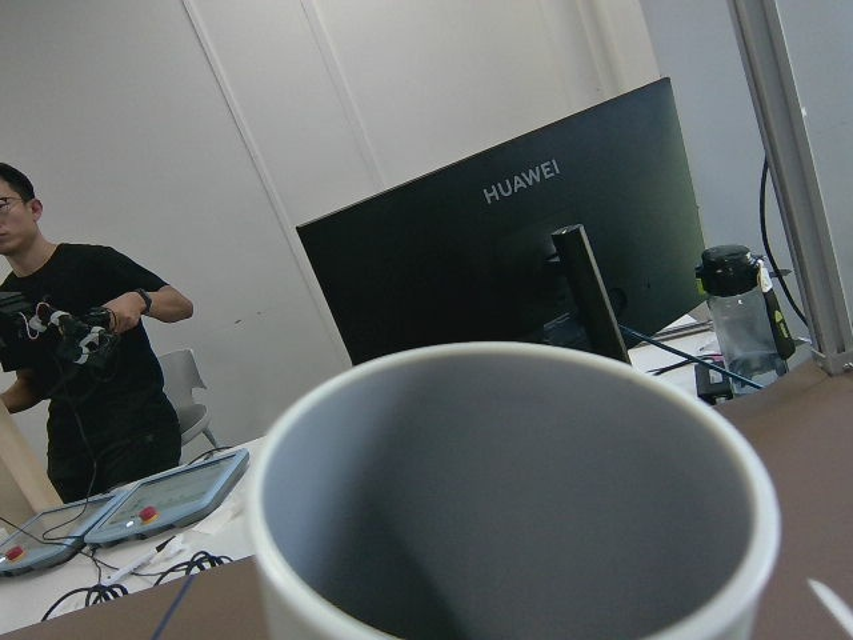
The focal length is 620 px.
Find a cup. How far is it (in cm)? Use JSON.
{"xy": [477, 490], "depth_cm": 14.6}
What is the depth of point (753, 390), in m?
0.735
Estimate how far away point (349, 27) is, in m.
2.389
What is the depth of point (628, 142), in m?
0.797
